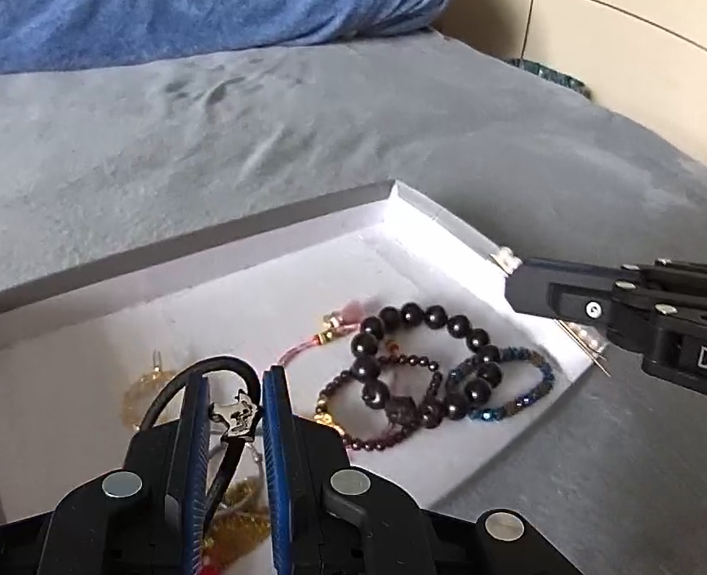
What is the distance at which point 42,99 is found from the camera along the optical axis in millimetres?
521

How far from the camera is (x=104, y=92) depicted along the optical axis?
1.823ft

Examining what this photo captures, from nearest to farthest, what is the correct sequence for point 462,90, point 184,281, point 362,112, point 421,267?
point 184,281, point 421,267, point 362,112, point 462,90

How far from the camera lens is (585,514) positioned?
211 millimetres

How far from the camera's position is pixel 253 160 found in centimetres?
44.0

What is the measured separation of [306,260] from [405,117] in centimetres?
33.9

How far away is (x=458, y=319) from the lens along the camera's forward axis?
0.284 metres

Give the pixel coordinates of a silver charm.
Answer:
(236,417)

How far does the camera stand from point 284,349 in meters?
0.262

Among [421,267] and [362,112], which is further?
[362,112]

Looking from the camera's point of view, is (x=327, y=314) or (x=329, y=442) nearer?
(x=329, y=442)

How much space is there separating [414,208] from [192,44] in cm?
63.6

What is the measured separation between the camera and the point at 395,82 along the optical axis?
2.303 ft

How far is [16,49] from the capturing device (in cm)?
61.8

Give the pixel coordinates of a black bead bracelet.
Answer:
(411, 331)

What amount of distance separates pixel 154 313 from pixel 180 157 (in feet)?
0.695

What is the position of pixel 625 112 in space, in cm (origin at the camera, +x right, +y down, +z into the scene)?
(80.4, -46.9, 122.6)

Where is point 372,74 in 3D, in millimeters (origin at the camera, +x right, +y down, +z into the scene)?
(40, -322, 725)

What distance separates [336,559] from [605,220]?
18.45 inches

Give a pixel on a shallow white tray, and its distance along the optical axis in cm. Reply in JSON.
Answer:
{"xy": [157, 258], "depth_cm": 26.1}
